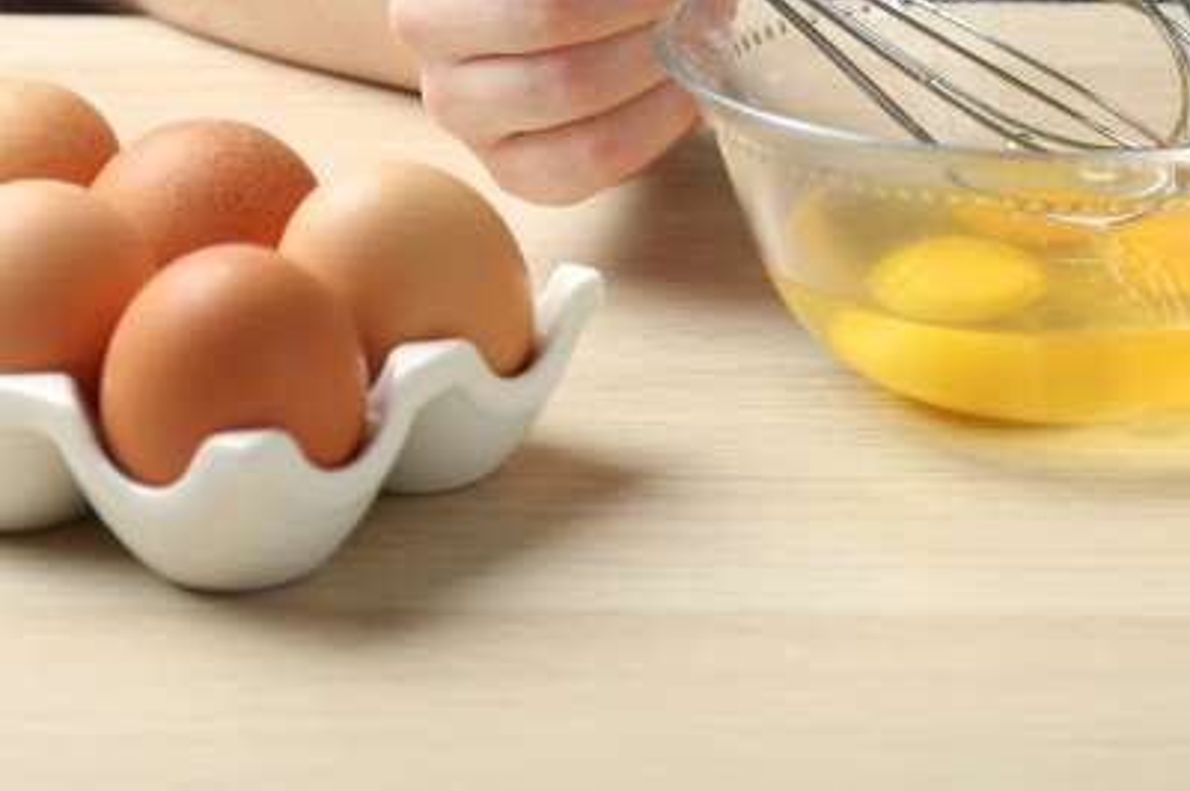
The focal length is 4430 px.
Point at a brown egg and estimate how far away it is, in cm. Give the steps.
Pixel: (230, 364)
Edges: (105, 385), (361, 343)
Apparent size = √((361 − 105)² + (385 − 343)²) = 259 px
Actual size ≈ 4.5 cm
Distance from the camera = focal length × actual size / apparent size = 4430 × 4.5 / 259 = 77.0 cm
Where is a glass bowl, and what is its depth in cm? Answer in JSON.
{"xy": [1069, 224], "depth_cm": 83.9}
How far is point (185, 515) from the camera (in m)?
0.769
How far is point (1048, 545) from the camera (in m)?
0.804
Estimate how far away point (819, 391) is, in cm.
86.7
